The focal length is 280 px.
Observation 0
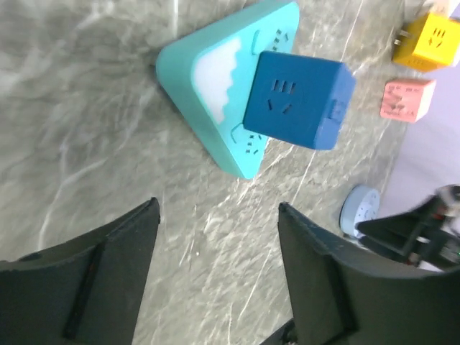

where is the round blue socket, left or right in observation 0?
right
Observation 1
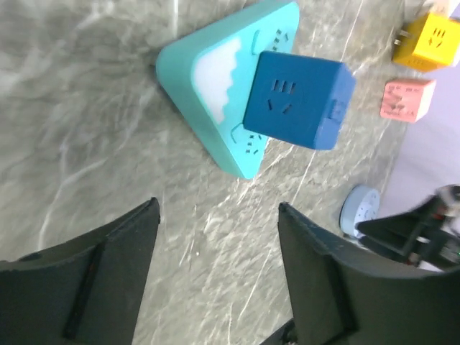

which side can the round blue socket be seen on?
right
